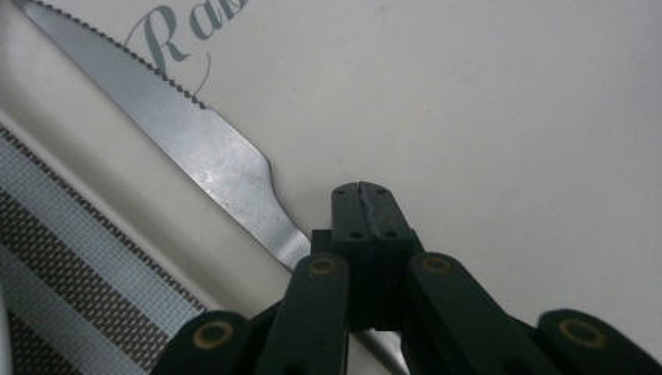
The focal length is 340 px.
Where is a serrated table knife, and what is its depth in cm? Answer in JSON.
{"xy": [211, 147], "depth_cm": 11.1}
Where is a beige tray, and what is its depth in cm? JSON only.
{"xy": [506, 117], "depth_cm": 12.7}
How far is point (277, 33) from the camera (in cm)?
12.1
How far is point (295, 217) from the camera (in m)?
0.111
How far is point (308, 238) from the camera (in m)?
0.110
